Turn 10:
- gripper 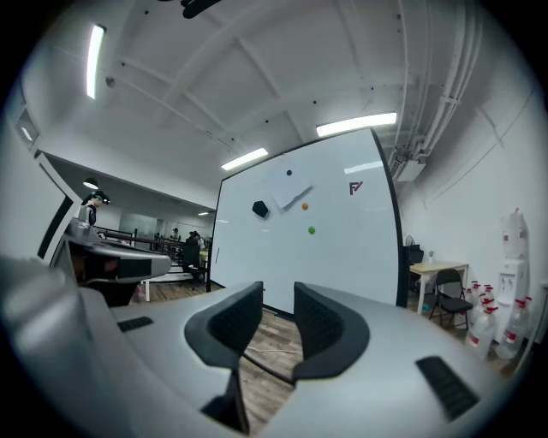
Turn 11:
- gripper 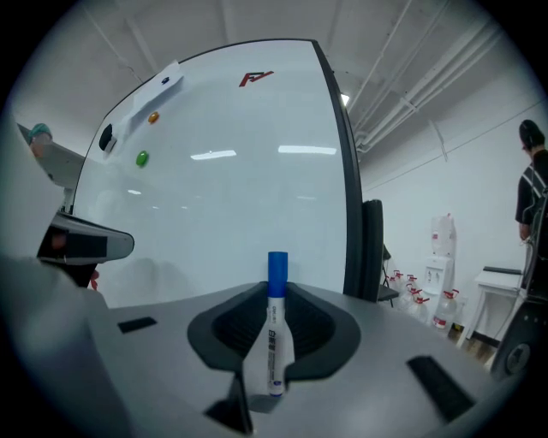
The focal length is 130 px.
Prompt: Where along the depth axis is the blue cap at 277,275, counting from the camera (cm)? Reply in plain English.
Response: Estimated at 11.2cm.

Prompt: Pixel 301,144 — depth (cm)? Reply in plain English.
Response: Around 14.9cm.

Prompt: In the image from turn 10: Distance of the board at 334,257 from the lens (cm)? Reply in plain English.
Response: Close to 48.5cm.

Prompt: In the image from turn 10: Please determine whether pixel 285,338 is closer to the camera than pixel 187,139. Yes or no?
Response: Yes

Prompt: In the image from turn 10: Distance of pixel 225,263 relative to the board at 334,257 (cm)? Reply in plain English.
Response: It's about 72.8cm.

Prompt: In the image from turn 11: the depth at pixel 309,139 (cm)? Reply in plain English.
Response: Close to 14.9cm.

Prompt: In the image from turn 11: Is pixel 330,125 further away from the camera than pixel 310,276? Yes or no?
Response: Yes

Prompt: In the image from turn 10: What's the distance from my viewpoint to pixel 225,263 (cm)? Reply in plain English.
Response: I'd estimate 86.8cm.

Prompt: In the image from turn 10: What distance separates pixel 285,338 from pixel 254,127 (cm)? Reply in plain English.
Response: Close to 393.8cm.

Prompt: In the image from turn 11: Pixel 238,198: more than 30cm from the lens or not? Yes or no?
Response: No

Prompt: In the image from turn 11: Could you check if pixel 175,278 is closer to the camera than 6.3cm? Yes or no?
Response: No

